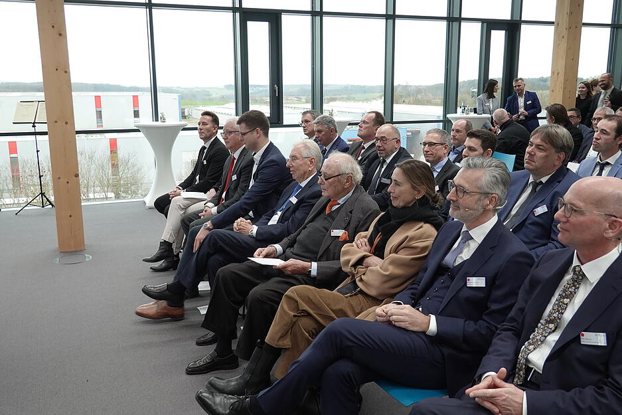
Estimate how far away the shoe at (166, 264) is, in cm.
520.7
